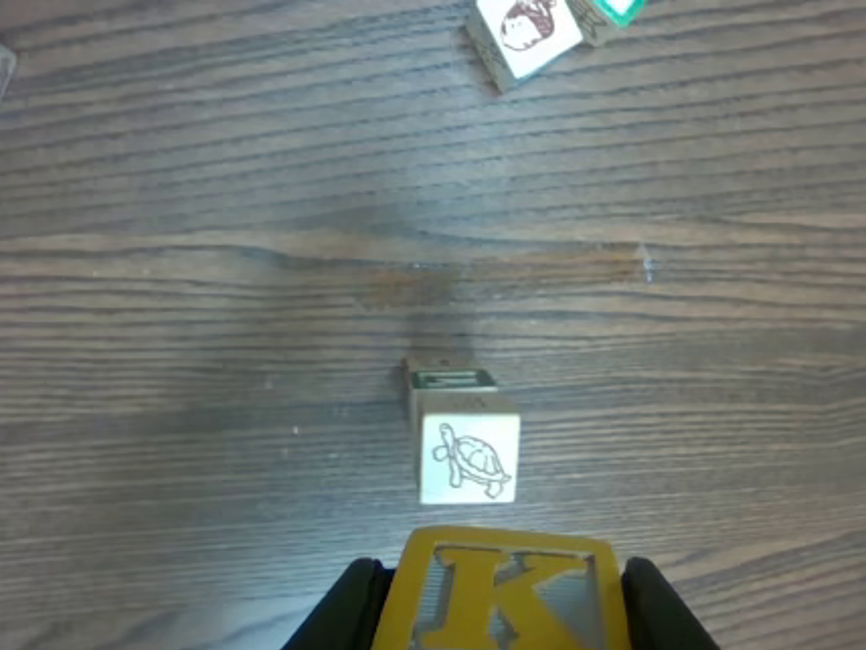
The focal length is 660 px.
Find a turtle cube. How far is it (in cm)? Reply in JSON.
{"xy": [470, 422], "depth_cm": 20.1}
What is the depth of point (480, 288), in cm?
28.4
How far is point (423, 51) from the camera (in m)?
0.259
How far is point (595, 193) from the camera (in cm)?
28.3
